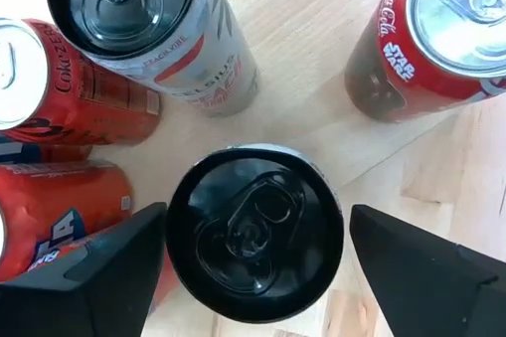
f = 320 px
What is the distance that the fingertips are from the red cola can at (1, 213)?
13.1 cm

Which way is the red Coca-Cola can at (36, 93), left or right of the gripper jaws?
left

Say how far the tool tip is from the tall black-topped can at (153, 27).
7.2 cm

Gripper frame: the red Coca-Cola can at (36, 93)'s up/down offset from the tool axis?
3.4 cm up

Depth to the red Coca-Cola can at (36, 93), please.
14.9 cm

